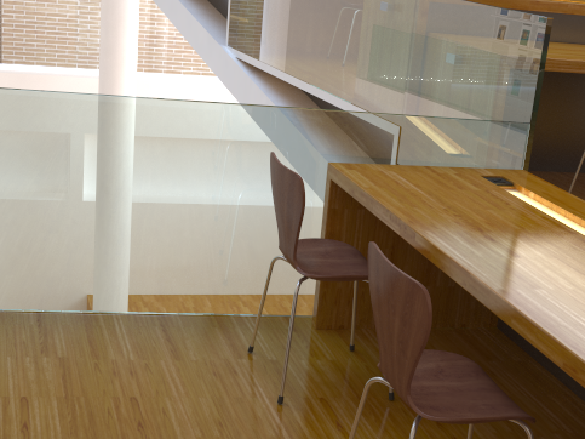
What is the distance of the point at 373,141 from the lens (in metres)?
3.85

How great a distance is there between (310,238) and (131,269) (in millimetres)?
698

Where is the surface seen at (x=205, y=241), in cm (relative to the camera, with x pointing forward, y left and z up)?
(383, 31, -8)

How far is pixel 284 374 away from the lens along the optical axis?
3.20 meters

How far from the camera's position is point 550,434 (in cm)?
317

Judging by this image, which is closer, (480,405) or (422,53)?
(480,405)

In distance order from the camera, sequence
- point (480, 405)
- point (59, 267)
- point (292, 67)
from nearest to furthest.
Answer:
point (480, 405) < point (59, 267) < point (292, 67)

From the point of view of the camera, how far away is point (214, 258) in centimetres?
386

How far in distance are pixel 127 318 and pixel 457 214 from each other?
1292mm

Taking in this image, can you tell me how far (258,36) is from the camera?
22.7 ft

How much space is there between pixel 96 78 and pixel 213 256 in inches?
430

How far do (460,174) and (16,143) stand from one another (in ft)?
4.96

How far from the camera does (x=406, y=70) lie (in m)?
4.93

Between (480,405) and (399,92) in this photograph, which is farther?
(399,92)

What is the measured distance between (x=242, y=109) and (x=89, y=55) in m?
11.2

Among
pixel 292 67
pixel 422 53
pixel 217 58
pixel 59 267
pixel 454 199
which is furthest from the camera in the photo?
pixel 217 58

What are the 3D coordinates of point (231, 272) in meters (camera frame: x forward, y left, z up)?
(3.88, 0.22, -0.19)

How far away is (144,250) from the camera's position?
150 inches

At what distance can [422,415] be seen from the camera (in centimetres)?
229

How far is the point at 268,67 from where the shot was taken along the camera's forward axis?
22.1ft

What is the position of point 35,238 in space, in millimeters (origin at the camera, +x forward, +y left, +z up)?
(3723, 878, -67)

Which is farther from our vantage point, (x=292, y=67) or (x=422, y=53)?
(x=292, y=67)

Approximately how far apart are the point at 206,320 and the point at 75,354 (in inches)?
22.2
